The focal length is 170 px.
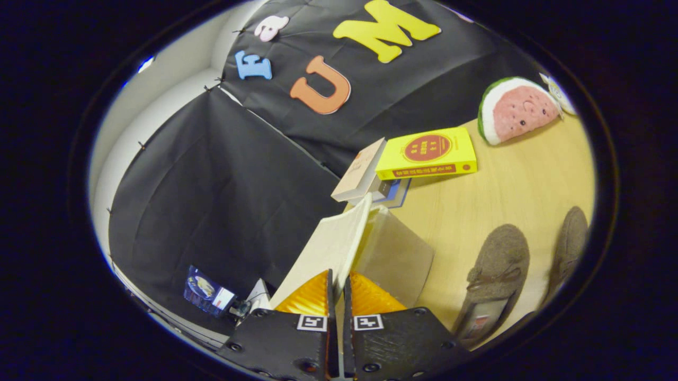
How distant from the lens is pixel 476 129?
14.66 inches

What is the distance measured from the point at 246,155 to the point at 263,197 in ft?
1.077

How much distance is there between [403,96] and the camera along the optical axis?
0.546 meters

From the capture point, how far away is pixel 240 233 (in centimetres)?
88.0

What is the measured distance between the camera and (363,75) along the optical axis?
1.777ft

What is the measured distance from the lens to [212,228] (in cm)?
79.1

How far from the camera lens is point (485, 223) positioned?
0.218m

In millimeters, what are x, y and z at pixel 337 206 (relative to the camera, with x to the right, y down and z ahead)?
(-41, 98, 1103)

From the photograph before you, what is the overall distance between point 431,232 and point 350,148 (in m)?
0.716

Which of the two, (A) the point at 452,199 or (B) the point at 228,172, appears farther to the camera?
(B) the point at 228,172

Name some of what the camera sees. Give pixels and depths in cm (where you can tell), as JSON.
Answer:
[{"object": "wall", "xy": [222, 201], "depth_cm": 84.6}, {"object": "watermelon plush", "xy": [514, 108]}, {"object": "table", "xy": [508, 190]}, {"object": "box", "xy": [394, 254], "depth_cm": 19.9}, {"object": "yellow book", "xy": [429, 153], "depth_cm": 38.6}]

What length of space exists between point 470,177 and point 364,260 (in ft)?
1.085

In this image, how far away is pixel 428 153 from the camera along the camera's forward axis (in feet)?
1.278

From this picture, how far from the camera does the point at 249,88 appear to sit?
809mm

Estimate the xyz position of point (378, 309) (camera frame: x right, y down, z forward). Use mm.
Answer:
(19, 74, 72)

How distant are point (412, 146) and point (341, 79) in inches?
19.74

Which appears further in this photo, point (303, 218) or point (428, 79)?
point (303, 218)

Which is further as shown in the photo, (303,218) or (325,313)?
(303,218)
